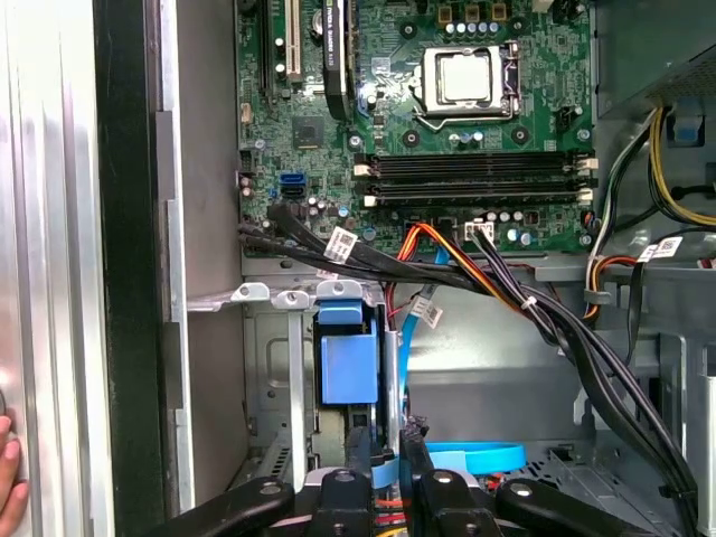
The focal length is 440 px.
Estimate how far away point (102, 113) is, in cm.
15.2
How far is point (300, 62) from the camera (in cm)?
29.6
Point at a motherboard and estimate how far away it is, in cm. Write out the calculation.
Pixel: (392, 114)
Endpoints: (239, 126), (591, 126)
Size in the image = 591 − 239 = 352 px
Physical size ≈ 24.3 cm
Distance = focal length × physical size / size in the image = 440 × 24.3 / 352 = 30.4 cm
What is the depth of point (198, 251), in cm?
23.3
